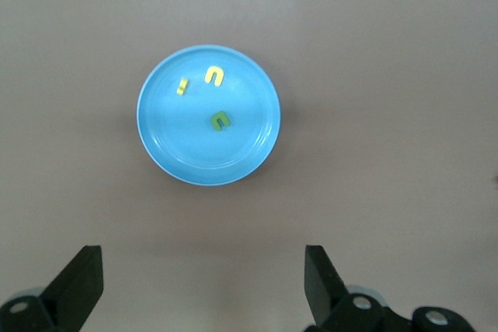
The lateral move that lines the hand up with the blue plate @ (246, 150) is 39 millimeters right.
